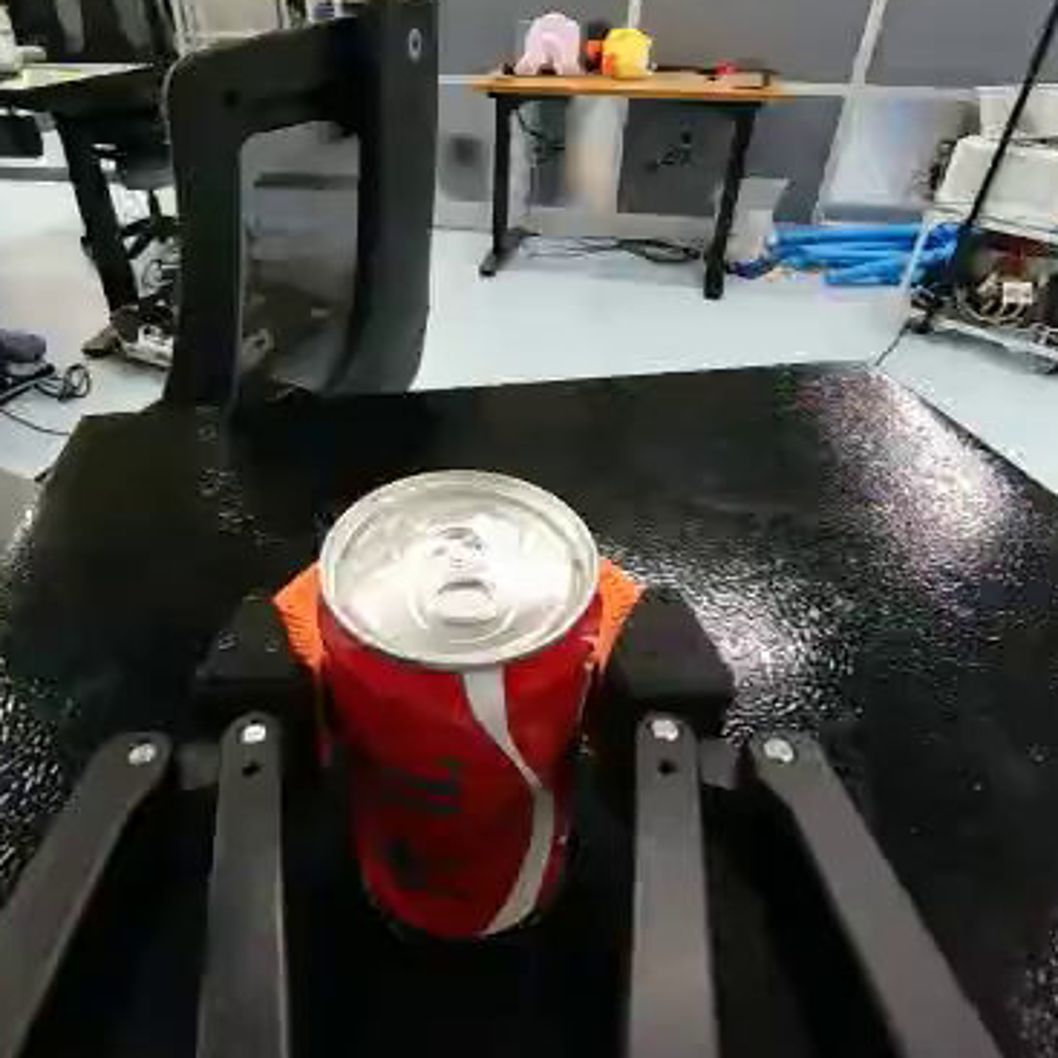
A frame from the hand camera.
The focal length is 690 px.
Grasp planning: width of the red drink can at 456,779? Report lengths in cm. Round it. 5 centimeters or so.
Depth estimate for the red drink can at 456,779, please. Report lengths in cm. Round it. Maybe 14 centimeters.
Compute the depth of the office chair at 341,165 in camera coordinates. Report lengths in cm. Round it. Depth: 54 centimeters.
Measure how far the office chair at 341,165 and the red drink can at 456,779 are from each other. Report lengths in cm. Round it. Looks like 50 centimeters.
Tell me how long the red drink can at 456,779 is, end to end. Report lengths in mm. Around 111 millimeters, longest side.
